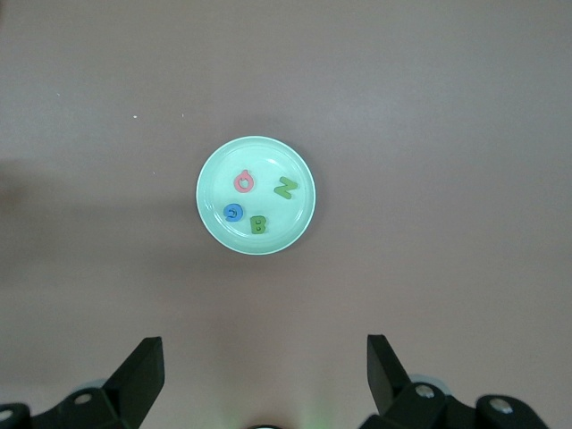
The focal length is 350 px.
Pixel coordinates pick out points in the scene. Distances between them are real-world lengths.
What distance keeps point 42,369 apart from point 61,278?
0.658 feet

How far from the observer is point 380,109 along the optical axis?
566mm

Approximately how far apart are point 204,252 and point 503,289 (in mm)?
538

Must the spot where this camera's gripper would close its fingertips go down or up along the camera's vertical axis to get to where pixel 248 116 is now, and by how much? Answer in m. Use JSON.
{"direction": "up", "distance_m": 0.225}

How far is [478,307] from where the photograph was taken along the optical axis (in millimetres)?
619

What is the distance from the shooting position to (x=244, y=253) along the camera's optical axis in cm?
61.7

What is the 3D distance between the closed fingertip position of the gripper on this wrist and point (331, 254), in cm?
45.6

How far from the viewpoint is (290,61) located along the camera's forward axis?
0.558m

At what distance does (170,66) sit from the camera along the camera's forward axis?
22.31 inches

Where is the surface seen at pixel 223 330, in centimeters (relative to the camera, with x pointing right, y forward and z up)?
(-12.0, 64.5, -21.4)

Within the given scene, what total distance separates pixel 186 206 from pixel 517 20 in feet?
2.010

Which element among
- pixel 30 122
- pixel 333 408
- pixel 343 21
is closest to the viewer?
pixel 343 21

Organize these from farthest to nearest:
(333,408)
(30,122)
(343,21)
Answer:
(333,408) > (30,122) > (343,21)

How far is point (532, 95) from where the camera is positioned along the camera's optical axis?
552 mm

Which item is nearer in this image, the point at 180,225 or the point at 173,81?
the point at 173,81

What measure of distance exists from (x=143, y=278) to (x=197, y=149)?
0.257 meters

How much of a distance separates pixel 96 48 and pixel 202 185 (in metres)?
0.284

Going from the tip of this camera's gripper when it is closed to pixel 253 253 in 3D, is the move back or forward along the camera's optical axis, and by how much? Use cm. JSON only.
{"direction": "forward", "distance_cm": 43.0}

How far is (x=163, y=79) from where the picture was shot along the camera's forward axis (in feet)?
1.873

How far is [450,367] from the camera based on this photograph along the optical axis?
0.641 metres

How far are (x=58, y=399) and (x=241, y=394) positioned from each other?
372 mm

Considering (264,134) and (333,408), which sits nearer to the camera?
(264,134)

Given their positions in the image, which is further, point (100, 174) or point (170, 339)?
point (170, 339)

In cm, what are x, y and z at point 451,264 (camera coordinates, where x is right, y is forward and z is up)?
(28.8, 60.7, -8.7)

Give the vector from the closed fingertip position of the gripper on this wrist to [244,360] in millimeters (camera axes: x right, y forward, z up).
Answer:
(-72, 491, -215)

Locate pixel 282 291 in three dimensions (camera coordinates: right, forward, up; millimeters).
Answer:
(-10, 628, -138)

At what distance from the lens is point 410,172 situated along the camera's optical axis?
581mm
